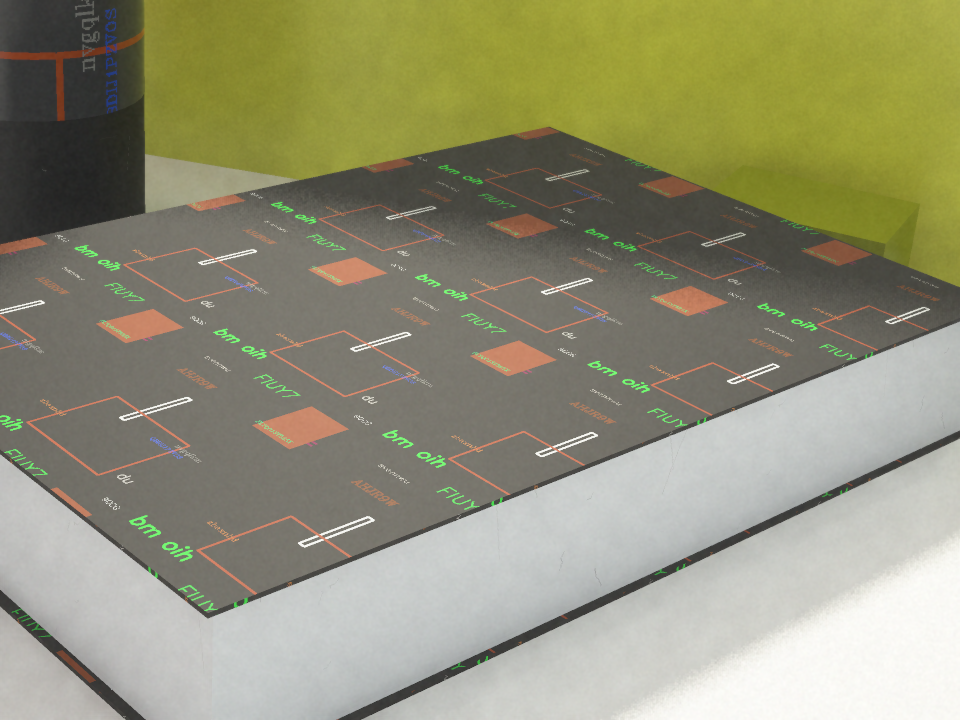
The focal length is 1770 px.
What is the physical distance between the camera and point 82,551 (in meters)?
0.297

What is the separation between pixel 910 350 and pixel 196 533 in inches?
6.90

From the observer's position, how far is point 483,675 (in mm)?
315

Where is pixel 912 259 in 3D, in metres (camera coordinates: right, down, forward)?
(0.123, -0.029, 0.502)

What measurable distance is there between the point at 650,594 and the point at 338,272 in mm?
103

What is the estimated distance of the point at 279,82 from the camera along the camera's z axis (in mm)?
533

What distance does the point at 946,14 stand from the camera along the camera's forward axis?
0.473m

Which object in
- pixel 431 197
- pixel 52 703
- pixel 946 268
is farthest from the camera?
pixel 946 268

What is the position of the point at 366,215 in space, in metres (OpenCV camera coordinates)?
(-0.027, -0.035, 0.424)

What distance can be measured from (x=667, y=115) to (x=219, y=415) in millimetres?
222

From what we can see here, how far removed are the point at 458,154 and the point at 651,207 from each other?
5.8 centimetres

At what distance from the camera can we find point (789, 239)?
0.431 metres

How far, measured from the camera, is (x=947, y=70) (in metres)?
0.479

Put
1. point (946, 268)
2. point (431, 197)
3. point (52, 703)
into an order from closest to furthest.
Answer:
point (52, 703) < point (431, 197) < point (946, 268)

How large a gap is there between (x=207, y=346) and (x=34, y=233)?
13.2cm

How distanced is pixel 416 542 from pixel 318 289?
3.93 inches

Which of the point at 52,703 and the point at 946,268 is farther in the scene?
the point at 946,268

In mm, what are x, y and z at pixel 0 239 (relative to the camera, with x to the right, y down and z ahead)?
(-126, -32, 463)

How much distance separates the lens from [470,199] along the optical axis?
1.444ft

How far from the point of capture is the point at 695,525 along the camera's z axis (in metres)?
0.353

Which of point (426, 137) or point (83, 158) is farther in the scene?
point (426, 137)

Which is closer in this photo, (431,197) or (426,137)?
(431,197)

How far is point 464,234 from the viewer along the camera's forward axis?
41.8 centimetres
